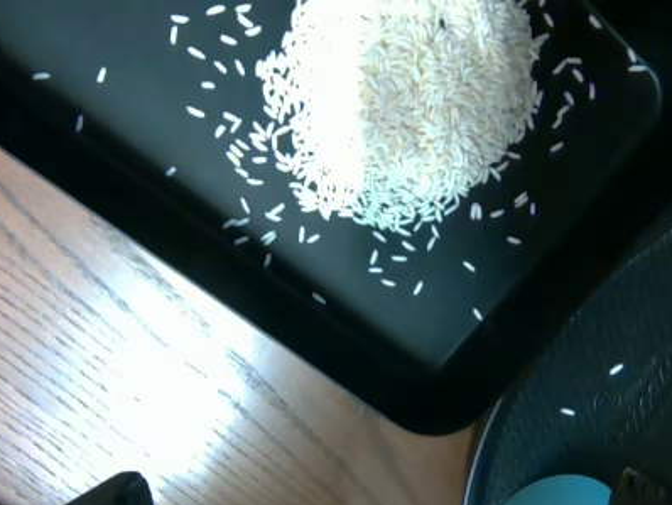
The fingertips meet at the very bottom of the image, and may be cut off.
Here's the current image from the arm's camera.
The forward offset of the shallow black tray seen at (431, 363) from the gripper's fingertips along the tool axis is 14 cm.
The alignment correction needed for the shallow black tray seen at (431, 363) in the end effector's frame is 2 cm right and 6 cm down.
